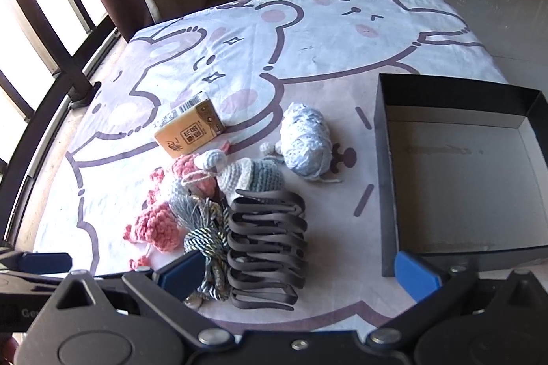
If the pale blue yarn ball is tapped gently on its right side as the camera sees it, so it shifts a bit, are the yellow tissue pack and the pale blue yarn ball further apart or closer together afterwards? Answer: closer together
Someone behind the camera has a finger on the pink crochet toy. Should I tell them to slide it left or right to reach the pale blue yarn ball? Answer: right
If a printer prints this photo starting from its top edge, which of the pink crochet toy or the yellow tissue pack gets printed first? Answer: the yellow tissue pack
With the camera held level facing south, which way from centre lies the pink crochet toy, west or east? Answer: east
